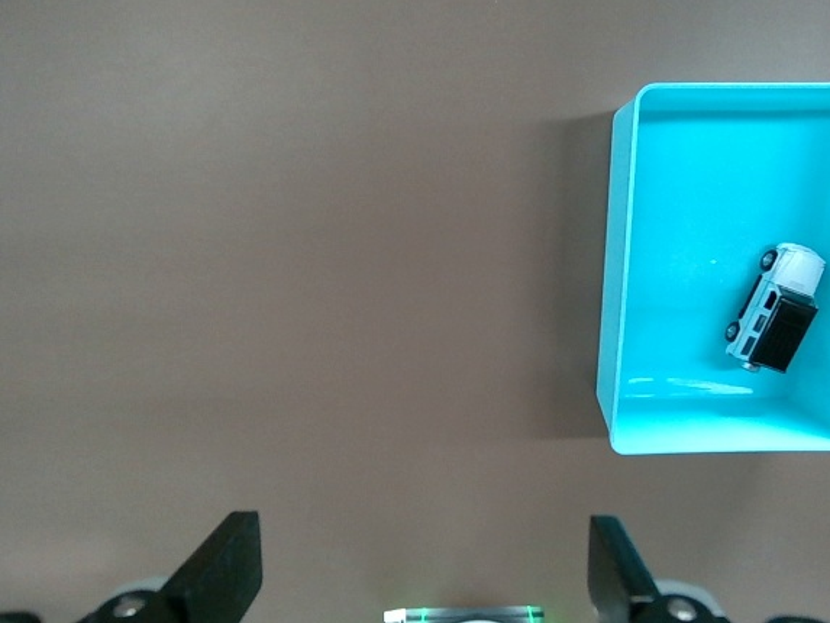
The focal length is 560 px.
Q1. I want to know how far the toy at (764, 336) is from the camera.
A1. 54.5 centimeters

